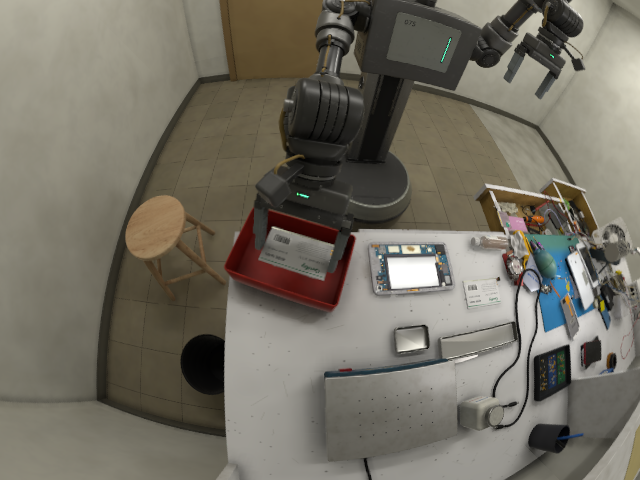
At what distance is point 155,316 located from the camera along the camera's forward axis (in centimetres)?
106.9

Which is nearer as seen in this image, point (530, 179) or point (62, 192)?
point (62, 192)

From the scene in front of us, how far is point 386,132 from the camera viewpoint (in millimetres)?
1095

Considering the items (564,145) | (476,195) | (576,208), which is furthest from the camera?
(564,145)

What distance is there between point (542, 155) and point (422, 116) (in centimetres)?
189.5

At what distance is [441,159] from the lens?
174.3 cm

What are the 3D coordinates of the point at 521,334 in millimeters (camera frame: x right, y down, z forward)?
(483, 227, 420)

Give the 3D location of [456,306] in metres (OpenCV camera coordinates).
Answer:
(0.285, 0.139, 0.447)

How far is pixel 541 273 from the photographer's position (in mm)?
476

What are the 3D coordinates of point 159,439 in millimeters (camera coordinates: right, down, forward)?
(-632, 785, 590)

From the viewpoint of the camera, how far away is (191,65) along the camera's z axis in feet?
5.85

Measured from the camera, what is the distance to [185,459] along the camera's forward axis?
497 mm

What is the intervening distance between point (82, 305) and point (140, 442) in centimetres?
75.3

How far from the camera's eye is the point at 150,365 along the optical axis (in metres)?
0.95

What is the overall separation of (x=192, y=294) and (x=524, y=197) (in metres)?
1.56

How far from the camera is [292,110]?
240 mm

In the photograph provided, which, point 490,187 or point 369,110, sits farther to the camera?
point 369,110

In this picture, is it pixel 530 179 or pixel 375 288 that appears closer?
pixel 375 288

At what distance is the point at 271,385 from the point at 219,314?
0.87m

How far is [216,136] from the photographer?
5.501 feet

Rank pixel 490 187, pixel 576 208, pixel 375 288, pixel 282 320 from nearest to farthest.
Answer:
pixel 282 320
pixel 375 288
pixel 490 187
pixel 576 208

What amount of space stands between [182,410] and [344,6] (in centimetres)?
170.3

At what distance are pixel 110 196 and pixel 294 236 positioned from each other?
1.39 meters
